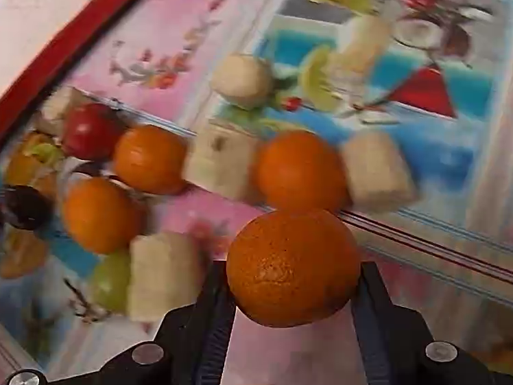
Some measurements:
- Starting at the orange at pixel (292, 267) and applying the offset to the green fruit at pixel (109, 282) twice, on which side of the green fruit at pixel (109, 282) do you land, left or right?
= left
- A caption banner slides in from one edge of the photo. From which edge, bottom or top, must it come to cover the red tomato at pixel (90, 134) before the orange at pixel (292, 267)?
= top
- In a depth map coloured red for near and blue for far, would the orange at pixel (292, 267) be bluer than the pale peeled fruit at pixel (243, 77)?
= no
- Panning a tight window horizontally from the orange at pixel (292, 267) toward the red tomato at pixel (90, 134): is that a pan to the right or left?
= left
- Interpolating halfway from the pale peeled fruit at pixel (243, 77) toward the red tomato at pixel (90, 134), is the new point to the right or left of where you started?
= left
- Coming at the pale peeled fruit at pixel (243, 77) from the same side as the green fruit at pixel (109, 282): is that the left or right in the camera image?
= left
